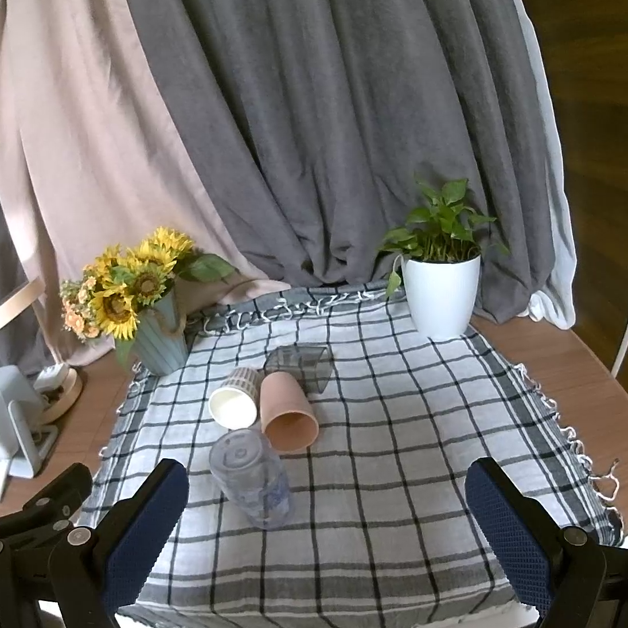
Q1. width of the tan cup at (x=300, y=422)?
A1. 2.6 in

Q2. Find the distance between the cloth at (x=379, y=546) and the camera.
A2. 13.5 in

Q3. If I'm looking through this camera, how far away is the tan cup at (x=300, y=422)?
A3. 19.1 in

Q4. how long is the thing, the tan cup at (x=300, y=422)
A4. 4.6 in

Q5. Estimate how far from the lens the white paper cup at (x=233, y=401) is.
A5. 19.7 in

